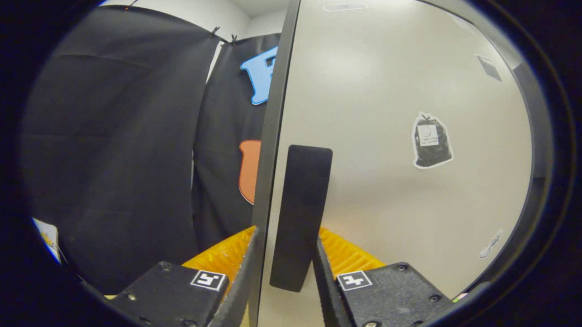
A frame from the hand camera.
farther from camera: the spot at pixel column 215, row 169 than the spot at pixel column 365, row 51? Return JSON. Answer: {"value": true}
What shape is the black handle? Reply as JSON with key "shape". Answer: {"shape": "rectangular"}
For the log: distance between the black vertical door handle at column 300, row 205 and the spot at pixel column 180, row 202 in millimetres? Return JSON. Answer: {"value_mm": 427}
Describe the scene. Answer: A gripper with orange fingers and black-and-white markers is positioned at a black handle on a pale door or panel. The panel has several stickers on it, including one that looks like a dark bag. To the left hang black curtains, with blue and orange shapes visible against them.
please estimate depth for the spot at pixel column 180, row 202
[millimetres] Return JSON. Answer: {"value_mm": 415}
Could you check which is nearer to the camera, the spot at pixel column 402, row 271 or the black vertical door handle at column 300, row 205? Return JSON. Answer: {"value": "spot at pixel column 402, row 271"}
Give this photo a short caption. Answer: Gripper at a door handle
